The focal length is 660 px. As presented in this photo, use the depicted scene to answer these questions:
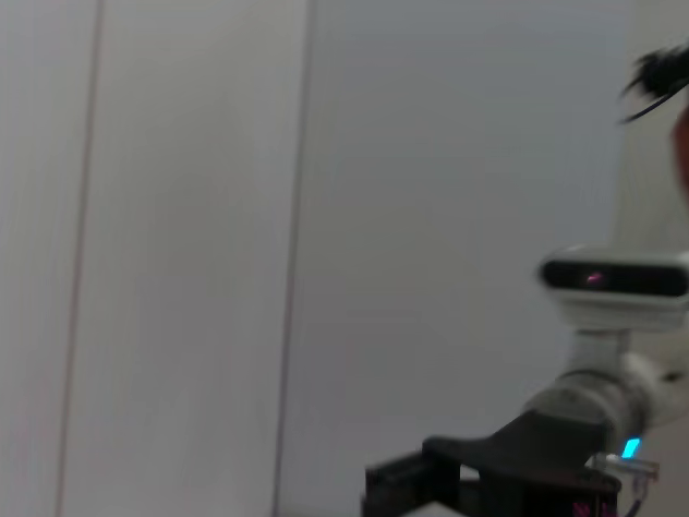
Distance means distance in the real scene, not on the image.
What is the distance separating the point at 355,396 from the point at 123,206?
1.306 ft

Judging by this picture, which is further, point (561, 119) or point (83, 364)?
point (561, 119)

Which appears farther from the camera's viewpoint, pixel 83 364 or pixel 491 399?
pixel 491 399

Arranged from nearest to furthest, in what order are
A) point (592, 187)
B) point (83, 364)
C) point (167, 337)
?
point (83, 364)
point (167, 337)
point (592, 187)

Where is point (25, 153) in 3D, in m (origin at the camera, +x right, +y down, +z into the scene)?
(-0.216, -0.071, 0.453)

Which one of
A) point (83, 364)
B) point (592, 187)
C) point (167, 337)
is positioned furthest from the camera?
point (592, 187)

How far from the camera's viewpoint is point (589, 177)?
2.498 ft

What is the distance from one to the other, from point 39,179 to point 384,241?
451mm

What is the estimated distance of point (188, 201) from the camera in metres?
0.65

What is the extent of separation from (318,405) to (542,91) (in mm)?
466

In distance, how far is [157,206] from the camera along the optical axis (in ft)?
1.98

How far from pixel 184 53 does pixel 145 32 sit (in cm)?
6.1

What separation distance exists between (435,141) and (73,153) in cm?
45.3

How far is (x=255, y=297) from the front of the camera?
791 mm

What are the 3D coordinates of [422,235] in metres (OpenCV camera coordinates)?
(0.096, -0.029, 0.817)

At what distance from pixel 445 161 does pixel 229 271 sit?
29.4 cm

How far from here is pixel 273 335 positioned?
827 mm

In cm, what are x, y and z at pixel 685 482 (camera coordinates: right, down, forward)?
(62.4, 41.1, 123.1)

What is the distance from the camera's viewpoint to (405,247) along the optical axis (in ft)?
2.70

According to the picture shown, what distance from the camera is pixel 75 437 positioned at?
51.2cm

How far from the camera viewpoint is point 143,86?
572 millimetres

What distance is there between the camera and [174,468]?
25.07 inches
